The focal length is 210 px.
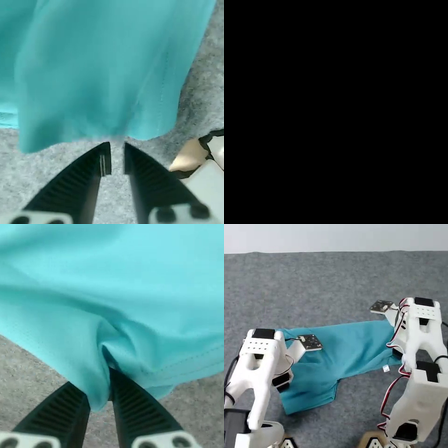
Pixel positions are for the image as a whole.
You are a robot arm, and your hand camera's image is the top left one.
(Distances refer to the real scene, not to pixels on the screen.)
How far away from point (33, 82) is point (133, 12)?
0.071 meters

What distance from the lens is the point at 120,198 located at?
7.99 inches

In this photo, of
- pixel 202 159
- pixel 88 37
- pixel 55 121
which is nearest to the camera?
pixel 88 37

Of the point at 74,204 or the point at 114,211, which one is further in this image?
the point at 114,211

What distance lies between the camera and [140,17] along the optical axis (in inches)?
4.78

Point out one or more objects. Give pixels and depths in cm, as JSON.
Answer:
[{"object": "teal shirt", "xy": [95, 70], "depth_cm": 13.2}]

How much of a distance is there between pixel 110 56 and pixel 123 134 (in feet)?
0.194

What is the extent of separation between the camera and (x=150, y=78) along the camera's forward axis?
0.139 meters

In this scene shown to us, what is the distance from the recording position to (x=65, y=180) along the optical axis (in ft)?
0.321

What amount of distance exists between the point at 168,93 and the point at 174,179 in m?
0.066

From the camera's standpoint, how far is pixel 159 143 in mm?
175

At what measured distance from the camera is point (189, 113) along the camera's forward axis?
0.163 m

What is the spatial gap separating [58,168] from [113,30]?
0.372 feet

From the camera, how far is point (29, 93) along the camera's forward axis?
131mm

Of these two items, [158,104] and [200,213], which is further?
[158,104]

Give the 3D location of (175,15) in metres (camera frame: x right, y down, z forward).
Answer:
(0.038, -0.058, 0.125)

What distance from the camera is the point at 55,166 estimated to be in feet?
0.557

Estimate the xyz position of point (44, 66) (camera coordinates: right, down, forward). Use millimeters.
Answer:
(-39, -26, 125)
